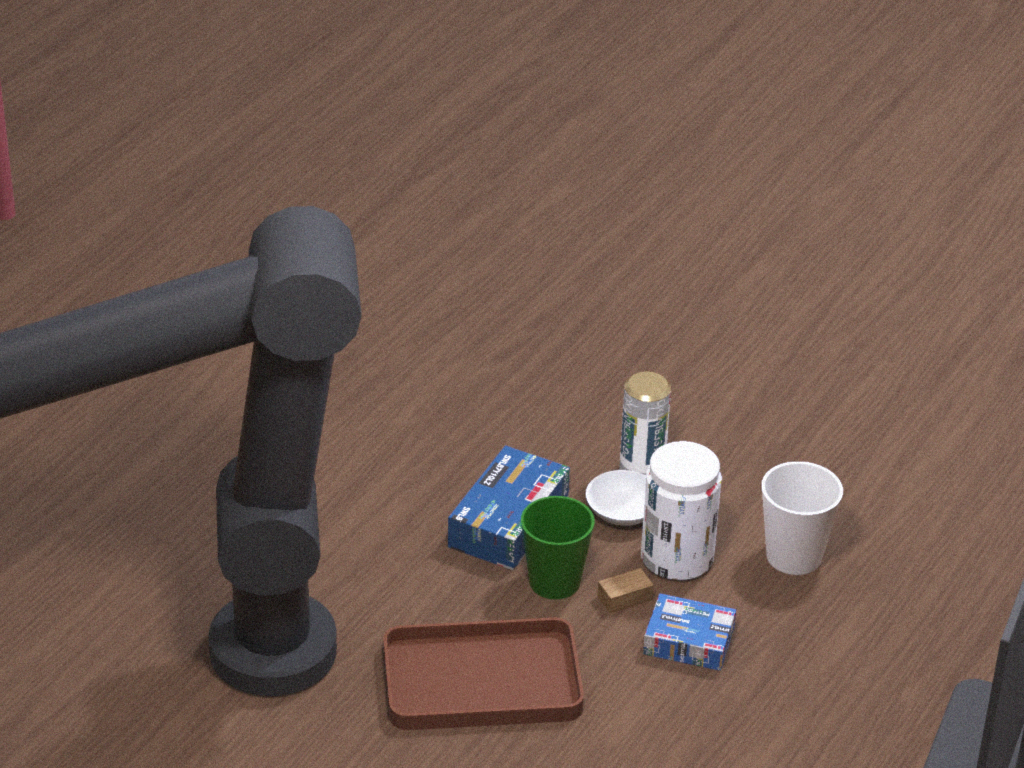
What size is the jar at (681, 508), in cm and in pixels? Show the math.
Actual size ≈ 15.6 cm
Edges: (676, 579), (686, 442)
Size in pixels = √((686 − 676)² + (579 − 442)²) = 137 px
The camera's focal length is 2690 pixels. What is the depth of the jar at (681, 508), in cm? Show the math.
Distance from the camera = focal length × actual size ÷ size in pixels = 2690 × 15.6 ÷ 137 = 306.3 cm
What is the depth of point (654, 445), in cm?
306.9
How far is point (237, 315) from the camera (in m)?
2.549
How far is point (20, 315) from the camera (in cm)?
333.8
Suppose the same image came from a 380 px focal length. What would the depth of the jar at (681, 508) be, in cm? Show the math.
Distance from the camera = focal length × actual size ÷ size in pixels = 380 × 15.6 ÷ 137 = 43.3 cm
